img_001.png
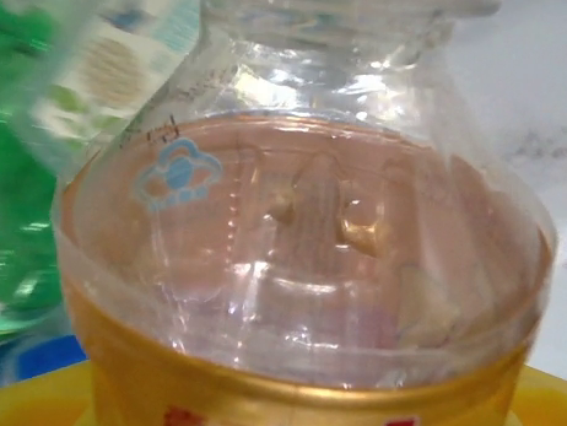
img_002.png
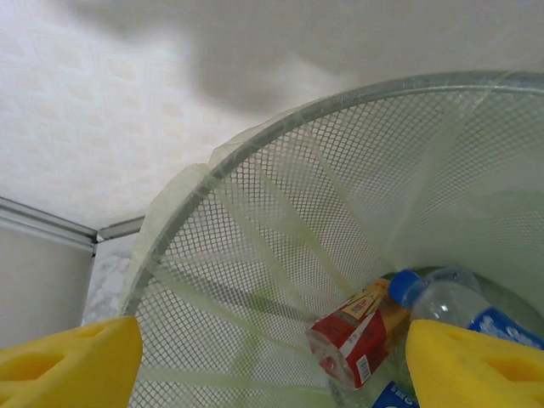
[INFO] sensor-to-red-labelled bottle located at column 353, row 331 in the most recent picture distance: 0.28 meters
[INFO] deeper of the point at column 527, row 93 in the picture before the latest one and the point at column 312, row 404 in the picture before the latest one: the point at column 527, row 93 in the picture before the latest one
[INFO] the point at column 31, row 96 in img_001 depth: 0.17 meters
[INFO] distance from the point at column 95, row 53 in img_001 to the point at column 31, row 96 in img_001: 0.03 meters
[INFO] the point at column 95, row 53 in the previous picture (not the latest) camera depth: 0.16 meters
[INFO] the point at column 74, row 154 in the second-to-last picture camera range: 0.17 meters
